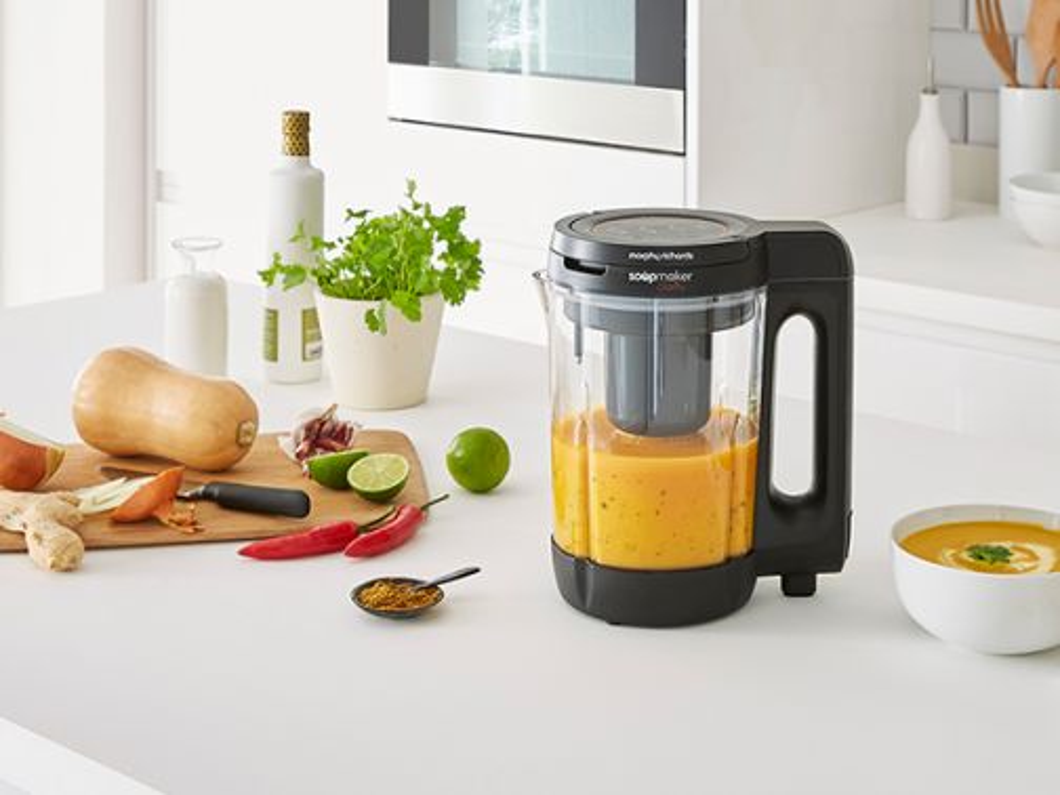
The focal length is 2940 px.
Question: What's the minimum gripper opening that fits around the knife with black handle at (234,495) (meters)?
Answer: 0.02

Question: What's the minimum gripper opening that fits around the blender jug at (690,409) (meters)?
Answer: 0.23

Question: I'm curious how long the green herb garnish at (390,261) is. Answer in meters.
Answer: 0.21

Question: Estimate the camera's range to the knife with black handle at (234,495). Answer in meters.
Answer: 2.50

Question: Estimate the camera's range to the black lid at (657,253). Answer in meters.
Answer: 2.25

